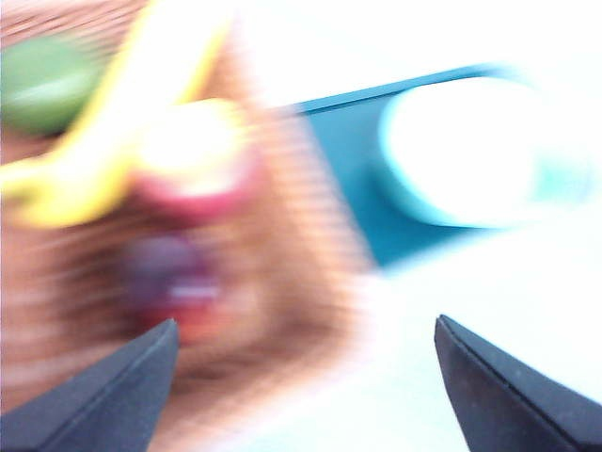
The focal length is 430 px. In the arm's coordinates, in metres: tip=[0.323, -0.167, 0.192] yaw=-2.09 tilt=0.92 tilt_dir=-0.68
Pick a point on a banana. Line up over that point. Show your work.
Banana: pixel (70, 185)
Going straight down, the gripper lands at: (267, 396)
Error right in the image ≈ -0.111 m
Error up in the image ≈ 0.098 m
Image right, in the arm's axes = (cos(yaw), sin(yaw)) = (cos(-2.09), sin(-2.09)) = (-0.496, -0.868)
Image up, in the arm's axes = (-sin(yaw), cos(yaw)) = (0.868, -0.496)
Move = error right * image right + error up * image up = -0.111 * (-0.496, -0.868) + 0.098 * (0.868, -0.496) = (0.140, 0.048) m
New position = tip + move = (0.323, -0.167) + (0.140, 0.048) = (0.463, -0.119) m
Distance to move = sqrt(0.140^2 + 0.048^2) = 0.148 m
Lined up before moving (within 0.02 m)? 0.148 >= 0.02, so no
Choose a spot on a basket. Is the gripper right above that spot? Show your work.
Basket: pixel (292, 258)
Going straight down, the gripper lands at: (267, 396)
Error right in the image ≈ 0.015 m
Error up in the image ≈ 0.085 m
Image right, in the arm's axes = (cos(yaw), sin(yaw)) = (cos(-2.09), sin(-2.09)) = (-0.496, -0.868)
Image up, in the arm's axes = (-sin(yaw), cos(yaw)) = (0.868, -0.496)
Move = error right * image right + error up * image up = 0.015 * (-0.496, -0.868) + 0.085 * (0.868, -0.496) = (0.066, -0.055) m
New position = tip + move = (0.323, -0.167) + (0.066, -0.055) = (0.389, -0.222) m
Distance to move = sqrt(0.066^2 + (-0.055)^2) = 0.086 m
Lined up (within 0.02 m)? 0.086 >= 0.02, so no
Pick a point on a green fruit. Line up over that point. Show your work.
Green fruit: pixel (51, 75)
Going straight down, the gripper lands at: (267, 396)
Error right in the image ≈ -0.141 m
Error up in the image ≈ 0.174 m
Image right, in the arm's axes = (cos(yaw), sin(yaw)) = (cos(-2.09), sin(-2.09)) = (-0.496, -0.868)
Image up, in the arm's axes = (-sin(yaw), cos(yaw)) = (0.868, -0.496)
Move = error right * image right + error up * image up = -0.141 * (-0.496, -0.868) + 0.174 * (0.868, -0.496) = (0.221, 0.036) m
New position = tip + move = (0.323, -0.167) + (0.221, 0.036) = (0.544, -0.131) m
Distance to move = sqrt(0.221^2 + 0.036^2) = 0.224 m
Lined up before moving (within 0.02 m)? 0.224 >= 0.02, so no
